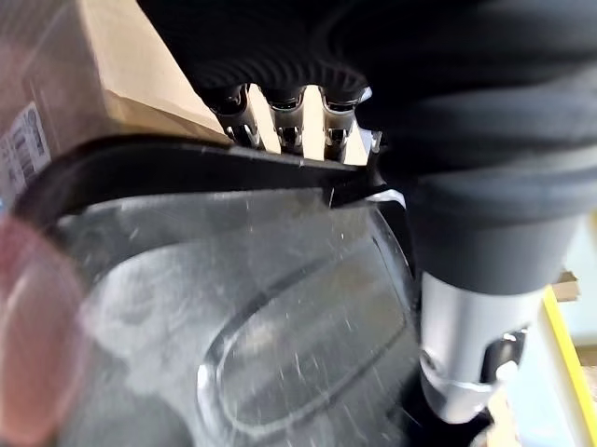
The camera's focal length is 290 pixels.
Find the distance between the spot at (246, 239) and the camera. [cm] Depth: 13.0 cm.
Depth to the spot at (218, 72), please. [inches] Roughly 3.3 in.
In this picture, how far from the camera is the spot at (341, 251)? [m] Roughly 0.172 m from the viewpoint.
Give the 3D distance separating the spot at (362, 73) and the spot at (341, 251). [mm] Somewhere around 119 mm.
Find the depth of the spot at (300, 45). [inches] The spot at (300, 45) sits about 2.6 in away.
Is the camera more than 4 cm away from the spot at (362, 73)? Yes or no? Yes
